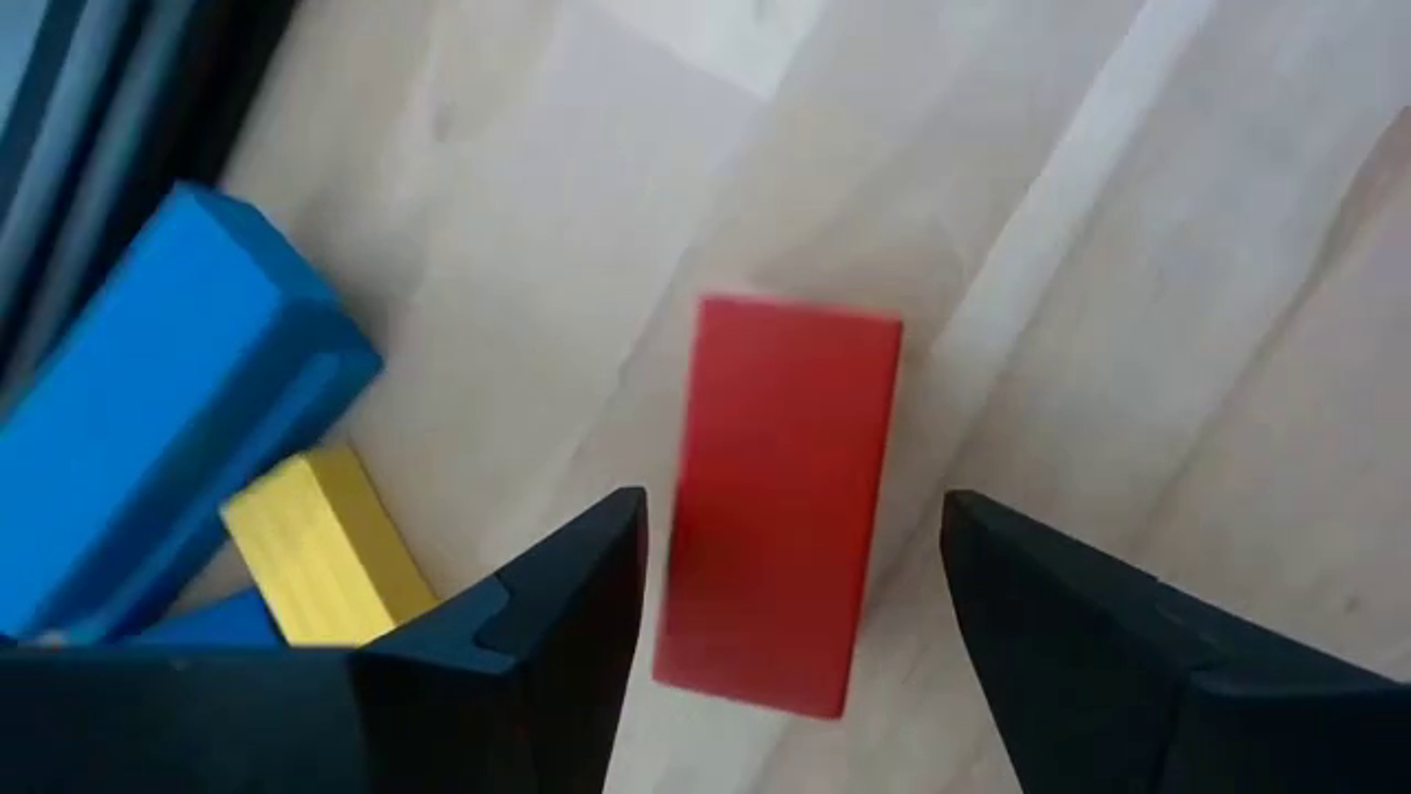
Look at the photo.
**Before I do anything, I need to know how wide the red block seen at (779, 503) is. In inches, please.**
1.1 inches

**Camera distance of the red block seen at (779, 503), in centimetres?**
10.4 centimetres

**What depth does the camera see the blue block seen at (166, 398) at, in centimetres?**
12.4 centimetres

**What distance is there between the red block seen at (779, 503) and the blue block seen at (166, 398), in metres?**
0.108 metres

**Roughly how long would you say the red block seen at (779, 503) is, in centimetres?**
6.0 centimetres

